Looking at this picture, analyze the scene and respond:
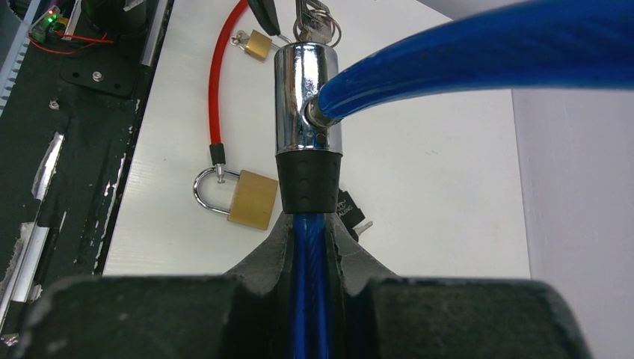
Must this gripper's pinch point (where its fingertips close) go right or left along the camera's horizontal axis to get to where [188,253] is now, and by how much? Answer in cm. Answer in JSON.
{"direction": "left", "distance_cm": 14.5}

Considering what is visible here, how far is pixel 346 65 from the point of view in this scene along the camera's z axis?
53.7cm

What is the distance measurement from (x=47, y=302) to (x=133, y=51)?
43.5cm

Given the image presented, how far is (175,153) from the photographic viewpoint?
15.30 inches

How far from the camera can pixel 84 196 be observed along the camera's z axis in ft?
1.11

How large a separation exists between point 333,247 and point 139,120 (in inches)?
14.40

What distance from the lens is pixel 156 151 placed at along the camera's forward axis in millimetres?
380

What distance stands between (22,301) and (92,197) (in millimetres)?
109

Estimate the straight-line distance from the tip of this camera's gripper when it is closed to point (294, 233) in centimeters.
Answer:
3.9

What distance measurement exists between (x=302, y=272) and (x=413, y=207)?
0.46 m

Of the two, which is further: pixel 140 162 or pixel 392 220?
pixel 392 220

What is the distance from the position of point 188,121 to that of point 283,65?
32.7 centimetres

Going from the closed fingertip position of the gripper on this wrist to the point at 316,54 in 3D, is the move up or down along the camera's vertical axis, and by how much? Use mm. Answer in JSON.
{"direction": "up", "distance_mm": 61}

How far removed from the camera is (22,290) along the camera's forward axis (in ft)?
0.99

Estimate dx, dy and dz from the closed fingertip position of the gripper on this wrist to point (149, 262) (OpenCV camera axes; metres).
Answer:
(-0.180, 0.072, 0.201)

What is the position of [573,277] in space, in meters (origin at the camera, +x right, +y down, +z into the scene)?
(0.468, 0.177, 0.582)

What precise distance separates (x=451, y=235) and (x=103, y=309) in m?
0.58

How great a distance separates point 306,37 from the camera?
119 mm

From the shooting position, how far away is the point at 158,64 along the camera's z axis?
15.89 inches

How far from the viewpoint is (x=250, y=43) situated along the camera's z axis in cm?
45.5

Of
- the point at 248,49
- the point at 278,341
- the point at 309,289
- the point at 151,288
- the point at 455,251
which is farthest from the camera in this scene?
the point at 455,251

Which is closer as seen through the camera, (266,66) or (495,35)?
(495,35)

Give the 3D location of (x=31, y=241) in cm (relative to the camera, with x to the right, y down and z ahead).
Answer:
(-27.6, 5.9, 31.1)

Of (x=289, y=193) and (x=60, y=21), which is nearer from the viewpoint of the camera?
(x=289, y=193)

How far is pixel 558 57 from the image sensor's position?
0.140 feet

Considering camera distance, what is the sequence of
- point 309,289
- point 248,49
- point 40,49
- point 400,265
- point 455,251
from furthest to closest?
point 455,251 → point 400,265 → point 248,49 → point 40,49 → point 309,289

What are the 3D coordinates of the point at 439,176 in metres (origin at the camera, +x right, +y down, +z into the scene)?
(0.219, -0.007, 0.571)
